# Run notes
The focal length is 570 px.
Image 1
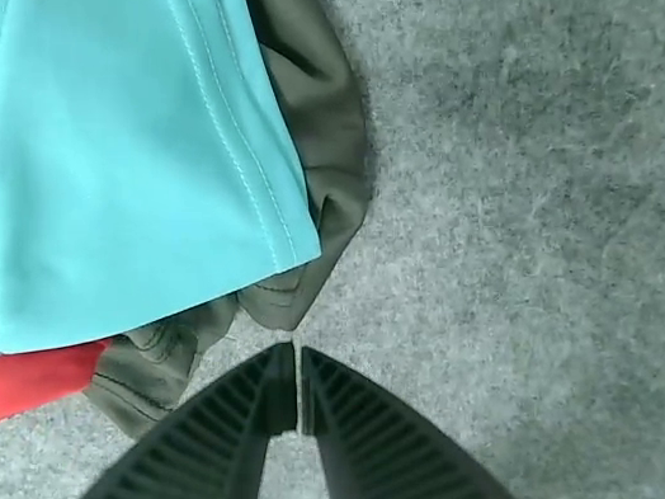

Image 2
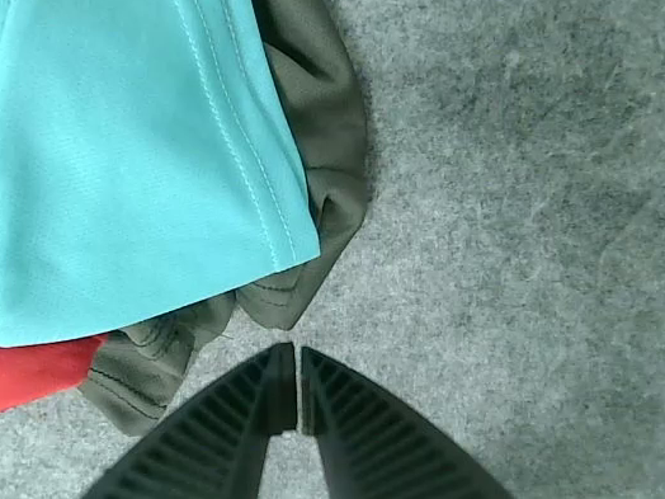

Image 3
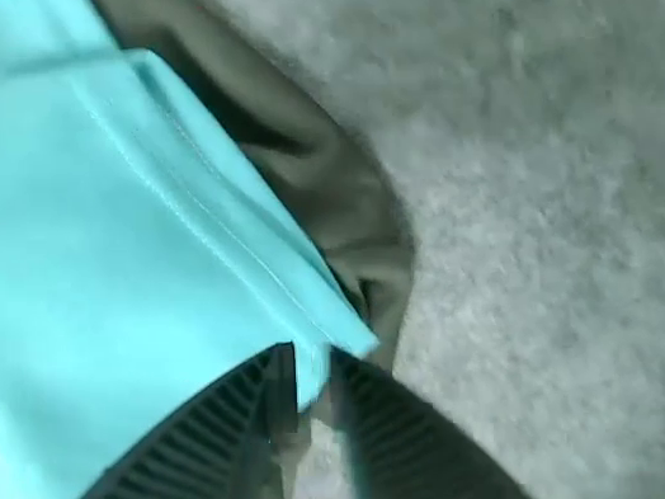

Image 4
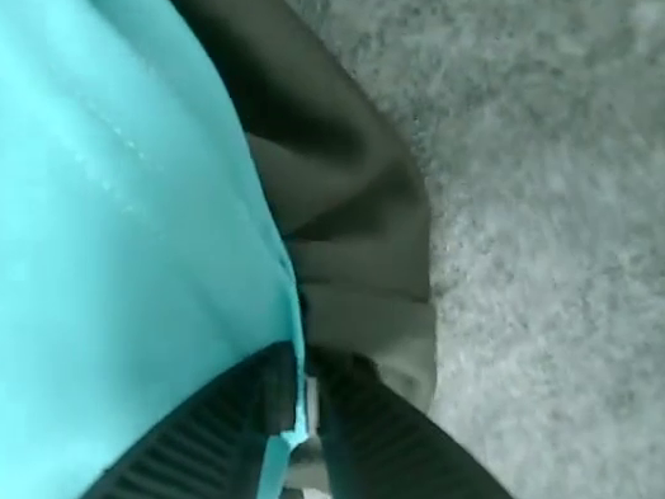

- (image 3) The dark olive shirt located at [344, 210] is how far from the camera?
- 18.1 centimetres
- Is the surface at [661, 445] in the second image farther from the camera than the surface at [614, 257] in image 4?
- yes
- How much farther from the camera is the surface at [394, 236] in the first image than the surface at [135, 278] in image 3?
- 8.2 centimetres
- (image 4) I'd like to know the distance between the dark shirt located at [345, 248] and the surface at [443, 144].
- 3.5 centimetres
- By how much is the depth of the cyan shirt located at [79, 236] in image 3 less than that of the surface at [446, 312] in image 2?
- 9.0 centimetres
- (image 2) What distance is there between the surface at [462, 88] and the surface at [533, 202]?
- 5.3 centimetres
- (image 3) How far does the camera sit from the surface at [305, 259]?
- 16.8 centimetres
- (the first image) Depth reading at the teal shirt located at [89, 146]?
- 16.1 centimetres
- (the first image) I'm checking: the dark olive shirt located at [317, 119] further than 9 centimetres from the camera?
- yes
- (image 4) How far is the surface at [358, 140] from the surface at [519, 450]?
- 10.8 centimetres
